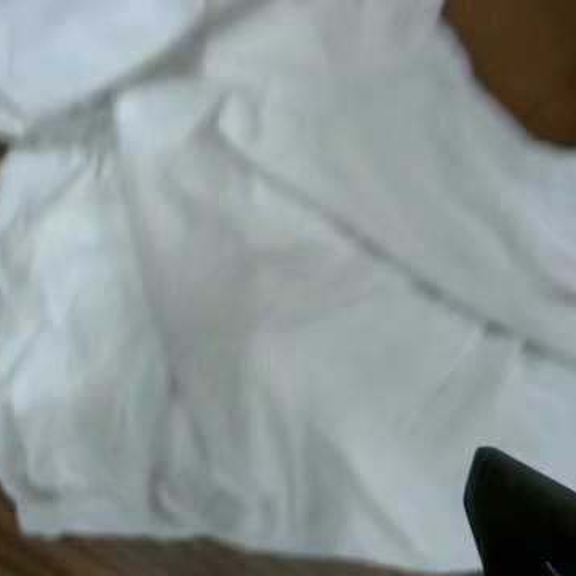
1. What's the sideways correction so the jaws line up with the white garment at column 324, row 287 in inches? Positive means right.
1.8
2. how far forward along the gripper's axis is the white garment at column 324, row 287 relative to the finger tips
Use inches.
5.1
